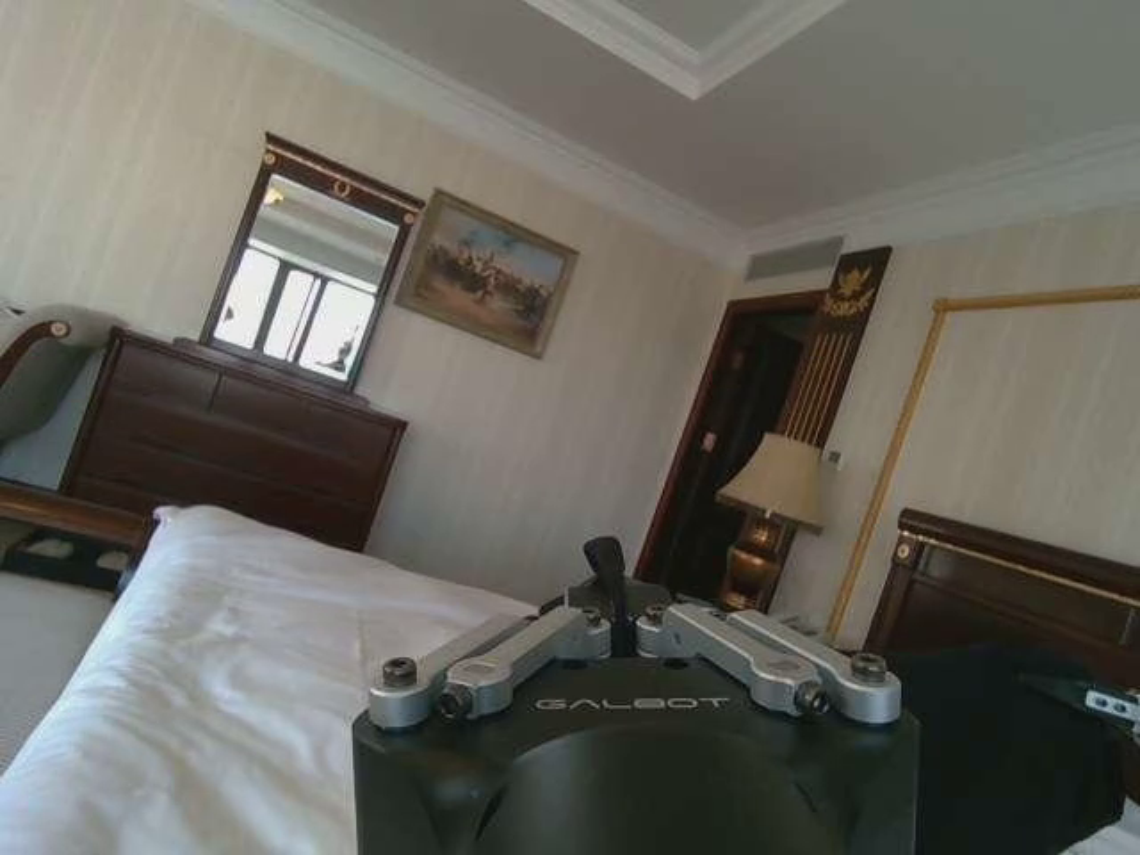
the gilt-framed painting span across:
0.81 m
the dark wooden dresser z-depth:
2.78 m
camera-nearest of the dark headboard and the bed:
The bed
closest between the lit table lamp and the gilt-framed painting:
The lit table lamp
